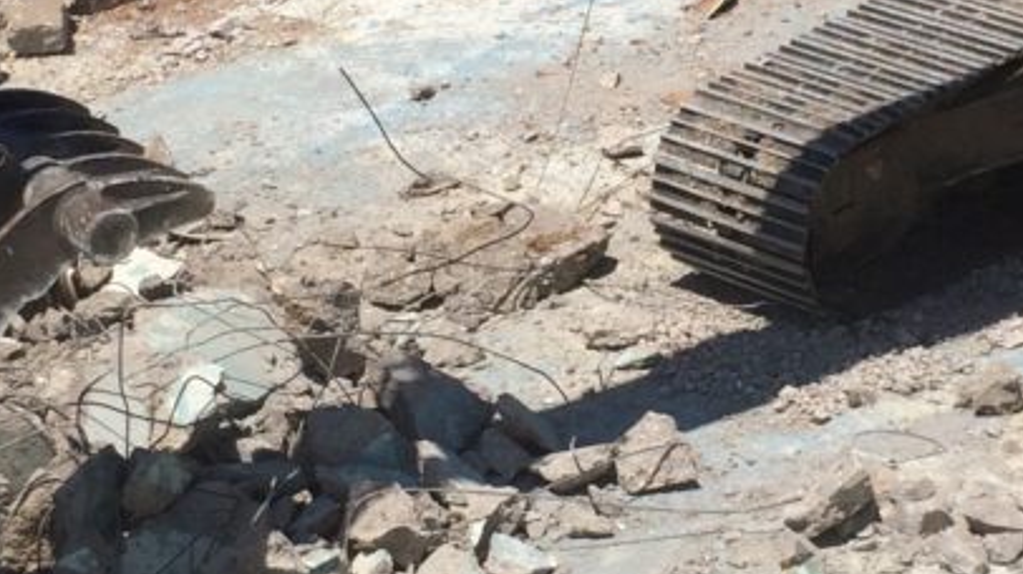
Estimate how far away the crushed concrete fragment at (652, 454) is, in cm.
638.3
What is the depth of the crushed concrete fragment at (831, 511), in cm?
600.8
